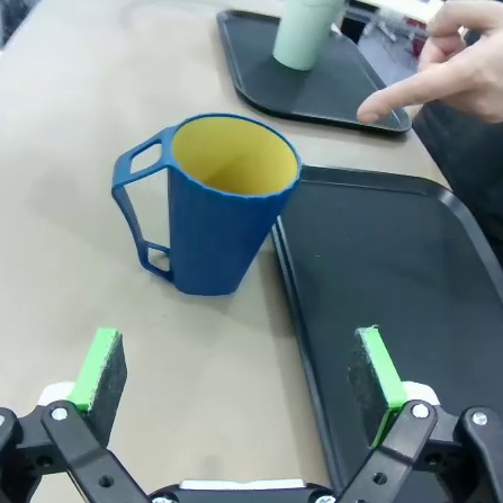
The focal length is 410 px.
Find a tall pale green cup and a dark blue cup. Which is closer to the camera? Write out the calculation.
Tall pale green cup: pixel (308, 15), depth ~ 50.7 cm
Dark blue cup: pixel (213, 203), depth ~ 21.6 cm
Comparison: 21.6 < 50.7
Closer: dark blue cup
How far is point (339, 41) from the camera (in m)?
0.711
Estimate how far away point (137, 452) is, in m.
0.220
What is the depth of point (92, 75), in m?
0.466
